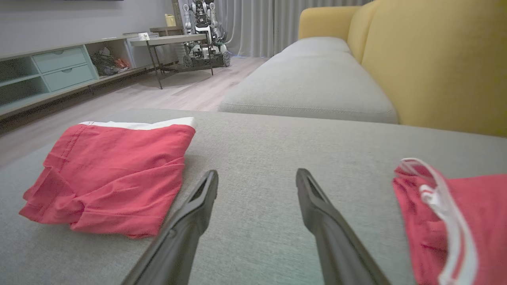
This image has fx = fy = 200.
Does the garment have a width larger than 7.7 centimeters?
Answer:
yes
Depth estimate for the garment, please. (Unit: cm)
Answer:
22.2
